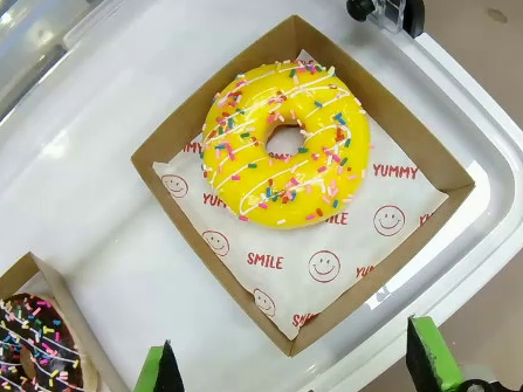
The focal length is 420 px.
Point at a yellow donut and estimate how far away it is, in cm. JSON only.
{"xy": [294, 192], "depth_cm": 21.1}
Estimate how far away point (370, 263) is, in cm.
22.4
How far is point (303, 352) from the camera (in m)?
0.223
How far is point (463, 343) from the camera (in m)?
0.224
